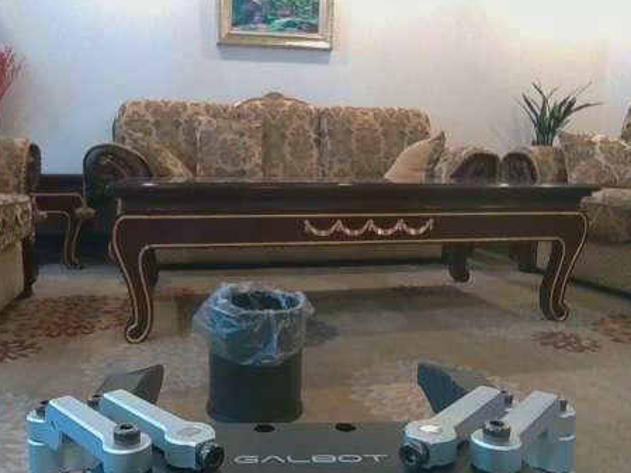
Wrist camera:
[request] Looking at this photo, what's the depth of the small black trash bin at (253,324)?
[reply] That's 119.9 cm.
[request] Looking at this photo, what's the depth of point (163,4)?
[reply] That's 358.9 cm.
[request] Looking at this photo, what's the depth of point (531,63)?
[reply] That's 434.5 cm.
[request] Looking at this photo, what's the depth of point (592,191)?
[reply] That's 205.5 cm.
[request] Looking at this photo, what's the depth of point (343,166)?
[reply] That's 366.8 cm.
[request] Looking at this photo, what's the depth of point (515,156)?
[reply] That's 310.5 cm.
